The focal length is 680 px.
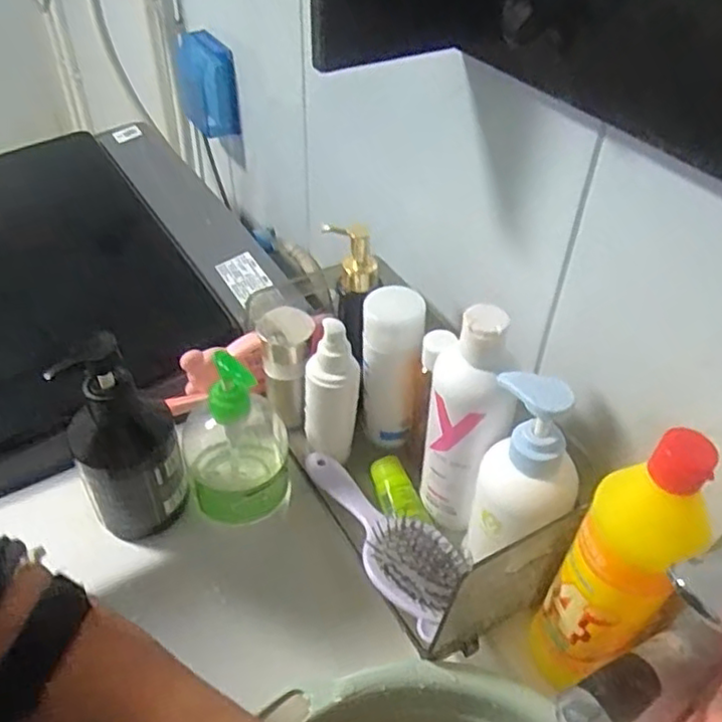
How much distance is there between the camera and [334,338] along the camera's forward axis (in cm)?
51.4

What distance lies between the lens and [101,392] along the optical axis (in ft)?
1.56

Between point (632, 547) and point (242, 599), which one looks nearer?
point (632, 547)

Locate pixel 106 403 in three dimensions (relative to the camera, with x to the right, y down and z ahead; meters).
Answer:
(-0.179, 0.030, 0.478)

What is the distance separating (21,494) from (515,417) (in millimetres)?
416

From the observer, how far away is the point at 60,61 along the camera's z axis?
6.458ft

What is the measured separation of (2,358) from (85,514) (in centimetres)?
18.1

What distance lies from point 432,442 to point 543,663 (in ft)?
0.56

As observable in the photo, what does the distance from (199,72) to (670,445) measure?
836 mm

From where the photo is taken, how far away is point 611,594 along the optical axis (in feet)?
1.26

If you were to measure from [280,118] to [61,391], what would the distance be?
45.9cm

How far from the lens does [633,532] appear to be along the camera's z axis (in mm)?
363

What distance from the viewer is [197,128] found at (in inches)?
38.39

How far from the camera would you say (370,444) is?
61.3 centimetres

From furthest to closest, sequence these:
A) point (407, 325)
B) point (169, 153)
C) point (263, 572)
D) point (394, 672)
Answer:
point (169, 153)
point (263, 572)
point (407, 325)
point (394, 672)

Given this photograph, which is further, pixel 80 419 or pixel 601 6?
pixel 80 419

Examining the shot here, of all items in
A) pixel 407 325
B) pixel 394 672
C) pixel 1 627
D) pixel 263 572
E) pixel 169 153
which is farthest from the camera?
pixel 169 153

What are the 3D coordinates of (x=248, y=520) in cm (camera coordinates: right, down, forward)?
(-9.3, 13.2, 56.2)

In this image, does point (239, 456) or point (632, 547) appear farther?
point (239, 456)

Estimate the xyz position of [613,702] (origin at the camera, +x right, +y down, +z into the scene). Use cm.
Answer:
(13.3, 17.9, 35.7)

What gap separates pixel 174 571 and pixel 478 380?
0.999 ft

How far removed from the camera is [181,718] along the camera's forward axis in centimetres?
34.7

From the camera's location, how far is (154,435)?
0.51 meters
